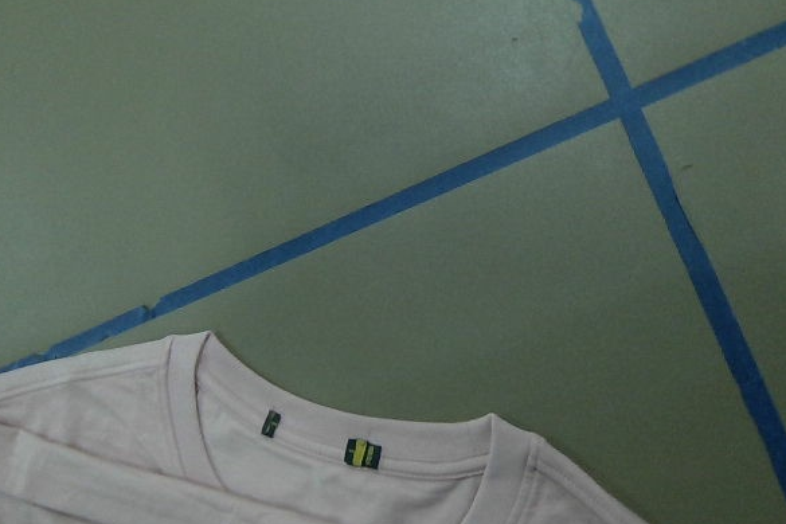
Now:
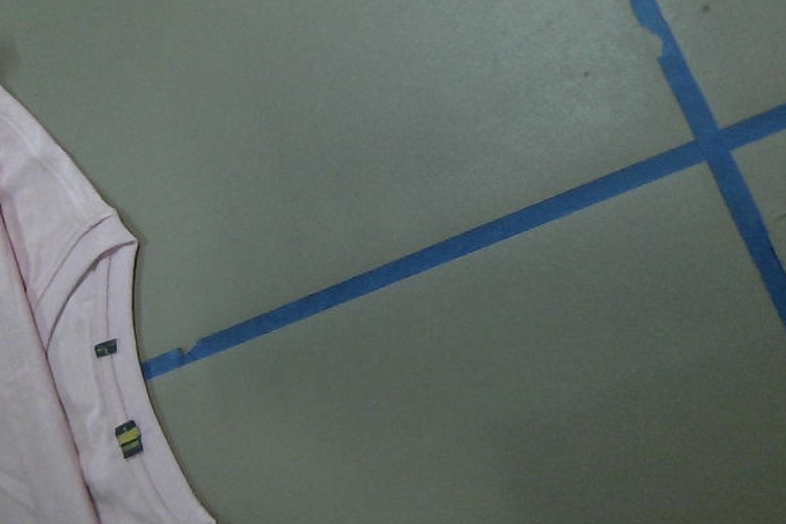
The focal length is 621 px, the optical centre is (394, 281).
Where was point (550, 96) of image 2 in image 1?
[480, 61]
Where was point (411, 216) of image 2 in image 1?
[355, 176]
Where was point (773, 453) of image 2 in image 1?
[675, 382]
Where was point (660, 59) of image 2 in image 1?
[580, 24]
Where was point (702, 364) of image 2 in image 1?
[613, 304]
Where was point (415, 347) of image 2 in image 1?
[359, 296]
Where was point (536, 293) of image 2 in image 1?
[467, 244]
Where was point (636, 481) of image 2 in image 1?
[554, 411]
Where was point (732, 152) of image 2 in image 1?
[643, 109]
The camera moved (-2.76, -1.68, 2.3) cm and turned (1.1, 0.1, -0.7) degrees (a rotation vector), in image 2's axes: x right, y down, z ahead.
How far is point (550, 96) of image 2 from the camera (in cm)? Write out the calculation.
Same point in image 1: (480, 61)
Lens distortion: small
Corrected for the turn = (480, 61) rotated by (-1.1, -0.1, 0.7) degrees = (481, 75)
Parallax in x = 481 − 550 = -69 px
Pixels from centre = 481 − 394 = 87 px
Depth = (focal length × move right − pixels from centre × move ahead) ÷ parallax = (621 × (-2.76) − 87 × 2.3) ÷ (-69) = (-1713.96 − 200.1) ÷ (-69) = -1914.06 ÷ (-69) = 27.7 cm
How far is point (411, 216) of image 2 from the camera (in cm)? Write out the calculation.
Same point in image 1: (355, 176)
Lens distortion: small
Corrected for the turn = (355, 176) rotated by (-1.1, -0.1, 0.7) degrees = (355, 188)
Parallax in x = 355 − 411 = -56 px
Pixels from centre = 355 − 394 = -39 px
Depth = (focal length × move right − pixels from centre × move ahead) ÷ parallax = (621 × (-2.76) − (-39) × 2.3) ÷ (-56) = (-1713.96 − (-89.7)) ÷ (-56) = -1624.26 ÷ (-56) = 29.0 cm
